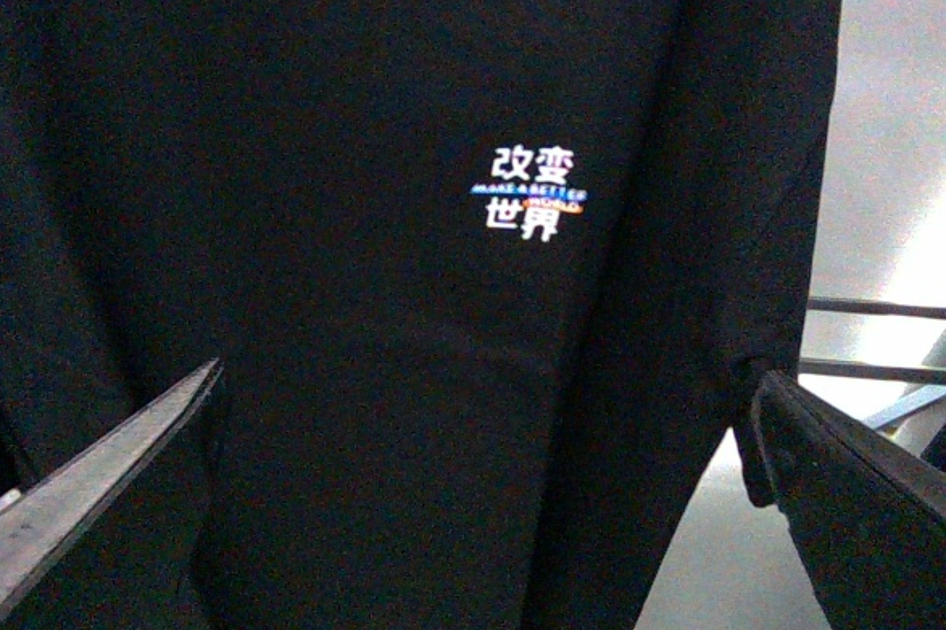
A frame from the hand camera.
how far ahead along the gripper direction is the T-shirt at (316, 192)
0.181 meters
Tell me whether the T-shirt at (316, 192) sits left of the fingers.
yes
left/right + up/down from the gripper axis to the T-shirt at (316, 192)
left: 0.059 meters / down: 0.045 meters
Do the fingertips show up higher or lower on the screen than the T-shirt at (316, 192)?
lower
